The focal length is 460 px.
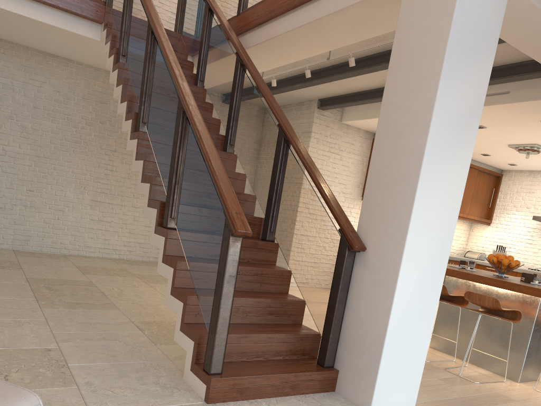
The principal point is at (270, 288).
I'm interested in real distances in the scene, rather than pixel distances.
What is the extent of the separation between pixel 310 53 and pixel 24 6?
3252 millimetres

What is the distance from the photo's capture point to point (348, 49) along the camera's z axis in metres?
5.05

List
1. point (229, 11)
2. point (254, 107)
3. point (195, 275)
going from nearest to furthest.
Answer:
point (195, 275)
point (254, 107)
point (229, 11)

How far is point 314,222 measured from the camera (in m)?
3.47

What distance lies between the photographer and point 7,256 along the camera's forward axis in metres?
6.32

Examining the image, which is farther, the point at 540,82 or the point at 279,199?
the point at 540,82

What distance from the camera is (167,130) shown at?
3.65 metres

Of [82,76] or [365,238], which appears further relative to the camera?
[82,76]

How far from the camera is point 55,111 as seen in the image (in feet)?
22.2

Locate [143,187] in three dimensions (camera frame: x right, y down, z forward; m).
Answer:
(-1.08, -0.86, 3.93)

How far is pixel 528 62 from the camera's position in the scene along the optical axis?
4542 millimetres

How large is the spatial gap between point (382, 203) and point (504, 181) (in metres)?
7.86

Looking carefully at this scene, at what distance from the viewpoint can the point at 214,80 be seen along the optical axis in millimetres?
5047

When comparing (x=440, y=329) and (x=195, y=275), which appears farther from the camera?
(x=440, y=329)

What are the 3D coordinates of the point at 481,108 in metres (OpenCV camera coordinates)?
(1.33, -1.14, 2.90)

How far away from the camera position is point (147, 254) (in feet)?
26.1

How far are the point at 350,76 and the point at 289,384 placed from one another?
4074mm

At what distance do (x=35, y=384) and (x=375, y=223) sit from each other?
2279mm

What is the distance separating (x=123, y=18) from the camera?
479 cm

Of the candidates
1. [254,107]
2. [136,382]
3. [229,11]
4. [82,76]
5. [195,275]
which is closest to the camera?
[136,382]

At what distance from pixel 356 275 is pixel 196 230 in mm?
1123

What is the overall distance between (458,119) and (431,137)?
0.83ft

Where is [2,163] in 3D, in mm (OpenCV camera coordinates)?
(-3804, -1788, 6548)
